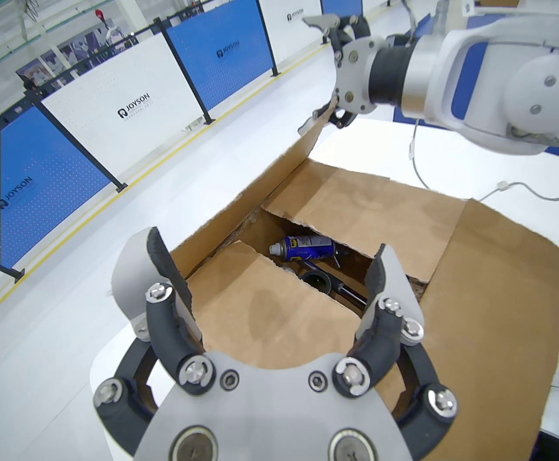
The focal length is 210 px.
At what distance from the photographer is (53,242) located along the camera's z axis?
2.147 m

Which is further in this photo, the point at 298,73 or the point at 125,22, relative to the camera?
the point at 298,73

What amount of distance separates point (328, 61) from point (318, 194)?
3.996 m

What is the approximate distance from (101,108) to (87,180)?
0.769 meters

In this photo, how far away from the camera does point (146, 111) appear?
7.615 ft

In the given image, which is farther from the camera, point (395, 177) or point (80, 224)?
point (80, 224)

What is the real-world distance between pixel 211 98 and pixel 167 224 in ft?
6.671

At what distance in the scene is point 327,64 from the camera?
3.082 metres

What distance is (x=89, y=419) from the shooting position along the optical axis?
98.3 centimetres

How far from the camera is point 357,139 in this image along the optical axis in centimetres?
61.6

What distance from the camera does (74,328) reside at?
137.3cm

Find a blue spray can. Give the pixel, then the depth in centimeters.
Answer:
(306, 247), 36.0 centimeters

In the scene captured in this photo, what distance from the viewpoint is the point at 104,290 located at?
59.50 inches

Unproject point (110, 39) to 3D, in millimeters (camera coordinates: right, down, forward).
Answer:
(-2138, -2624, 2513)

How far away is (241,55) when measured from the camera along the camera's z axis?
9.188ft

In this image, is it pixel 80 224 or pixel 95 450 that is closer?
pixel 95 450

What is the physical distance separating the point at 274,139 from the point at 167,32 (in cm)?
168.4

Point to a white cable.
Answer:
(502, 184)

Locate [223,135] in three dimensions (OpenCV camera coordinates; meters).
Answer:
(-0.576, -1.220, 2.540)
